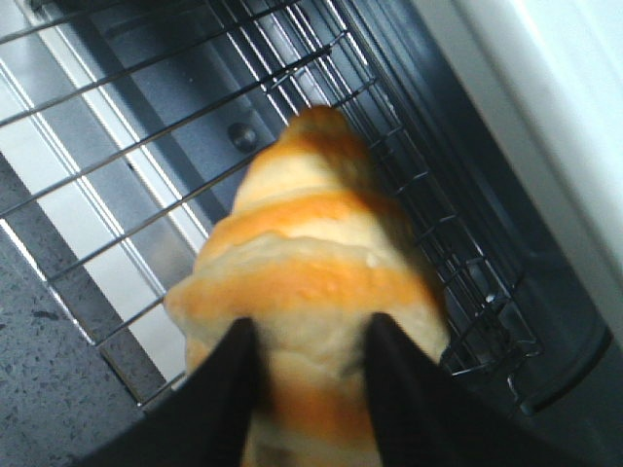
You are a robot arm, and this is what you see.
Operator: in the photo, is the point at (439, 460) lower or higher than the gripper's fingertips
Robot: lower
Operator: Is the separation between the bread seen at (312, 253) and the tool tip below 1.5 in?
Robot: yep
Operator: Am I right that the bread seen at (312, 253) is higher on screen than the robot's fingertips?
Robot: yep
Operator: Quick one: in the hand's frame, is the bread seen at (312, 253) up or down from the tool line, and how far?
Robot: 0.8 in up
